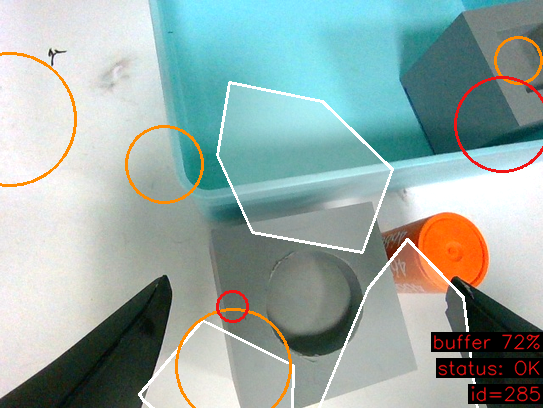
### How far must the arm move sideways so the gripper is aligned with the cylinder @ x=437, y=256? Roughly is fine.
8 cm to the right

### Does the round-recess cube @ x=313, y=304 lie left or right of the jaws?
right

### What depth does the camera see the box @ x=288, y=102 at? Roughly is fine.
28 cm

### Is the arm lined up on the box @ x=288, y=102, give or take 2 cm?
yep

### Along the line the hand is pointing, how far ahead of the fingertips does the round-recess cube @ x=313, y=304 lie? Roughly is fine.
5 cm

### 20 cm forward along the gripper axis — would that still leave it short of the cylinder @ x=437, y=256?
nope

